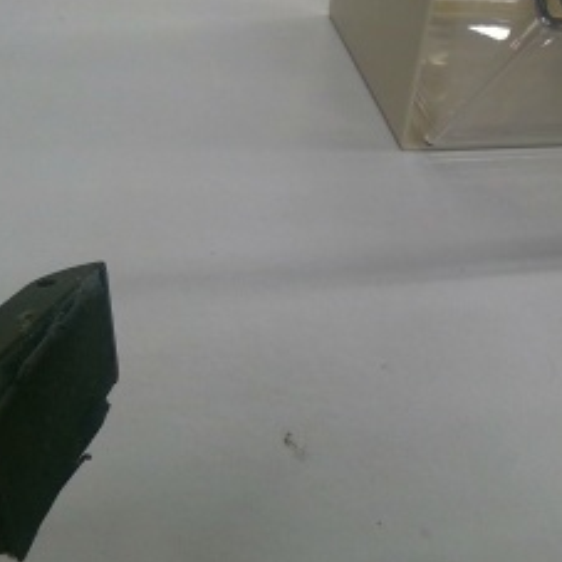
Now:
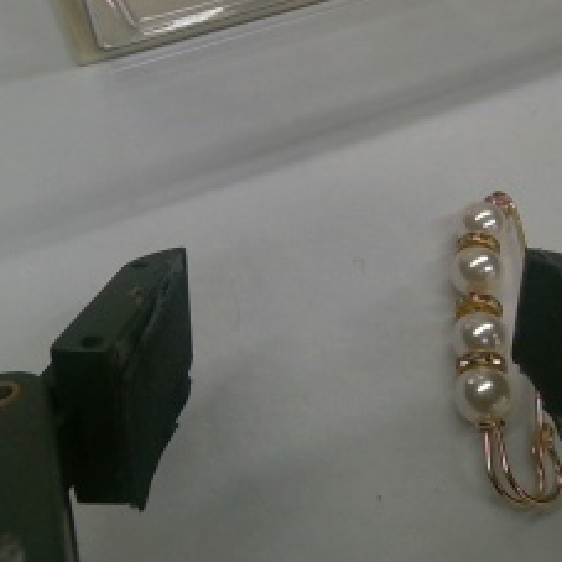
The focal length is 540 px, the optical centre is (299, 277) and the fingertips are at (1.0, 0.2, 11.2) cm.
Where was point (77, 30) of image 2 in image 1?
[408, 123]
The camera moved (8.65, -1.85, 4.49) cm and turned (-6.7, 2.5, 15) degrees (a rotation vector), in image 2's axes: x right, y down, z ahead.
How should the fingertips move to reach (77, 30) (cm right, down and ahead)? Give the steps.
Match in image 1: (408, 123)
Lens distortion: small
Corrected for the turn = (408, 123) rotated by (6.7, -2.5, -15) degrees = (335, 33)
Disparity in x = 335 - 77 = 258 px
Pixels from centre = 335 - 299 = 36 px
Depth = (focal length · move right - pixels from centre · move ahead) / disparity = (540 · 8.65 - 36 · 4.49) / 258 = (4671 - 161.64) / 258 = 4509.36 / 258 = 17.5 cm
Right of the camera = (x - centre x) · depth / focal length = (77 - 299) · 17.5 / 540 = -7.2 cm
Down from the camera = (y - centre y) · depth / focal length = (30 - 277) · 17.5 / 540 = -8.0 cm
Offset = (right, down, depth) - fingertips = (-7.2, -8.0, 17.5) - (1.0, 0.2, 11.2) = (-8.2, -8.2, 6.3) cm
If I closed now, would that point be between the fingertips? no
